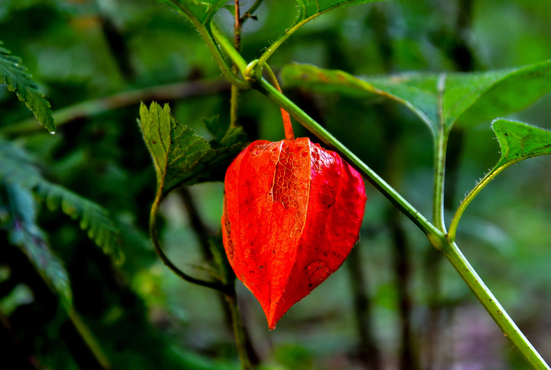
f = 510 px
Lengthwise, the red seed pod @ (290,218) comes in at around 2.1 inches.
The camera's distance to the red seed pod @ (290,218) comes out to 5.4 inches.
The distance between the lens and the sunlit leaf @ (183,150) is 5.5 inches.
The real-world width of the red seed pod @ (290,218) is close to 1.5 inches.
